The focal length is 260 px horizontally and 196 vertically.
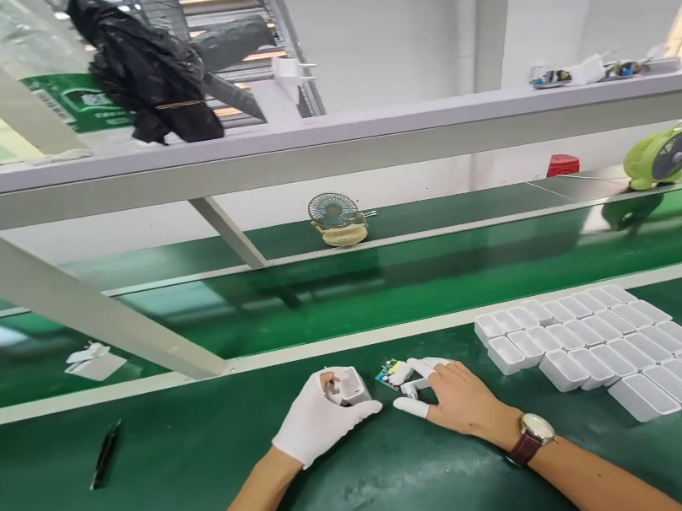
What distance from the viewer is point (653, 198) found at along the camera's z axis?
2.726 feet

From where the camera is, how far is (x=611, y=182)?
1.014 metres

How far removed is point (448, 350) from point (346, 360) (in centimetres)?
19.4

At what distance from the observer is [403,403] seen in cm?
33.4

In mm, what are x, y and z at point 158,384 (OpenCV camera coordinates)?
(-327, 320, 568)

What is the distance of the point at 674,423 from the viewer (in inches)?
9.08

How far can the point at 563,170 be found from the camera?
1879 millimetres

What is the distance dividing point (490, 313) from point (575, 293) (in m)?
0.181

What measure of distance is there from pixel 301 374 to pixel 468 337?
0.323 meters

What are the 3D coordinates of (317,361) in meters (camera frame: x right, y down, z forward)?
(-0.043, 0.274, 0.524)

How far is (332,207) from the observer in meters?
0.883

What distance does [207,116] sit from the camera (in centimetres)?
34.4

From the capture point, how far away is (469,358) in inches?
16.01

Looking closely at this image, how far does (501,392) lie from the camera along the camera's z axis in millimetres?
346

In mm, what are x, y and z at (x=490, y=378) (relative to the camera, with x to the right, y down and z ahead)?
(242, 270, 374)

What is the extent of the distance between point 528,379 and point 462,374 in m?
0.124
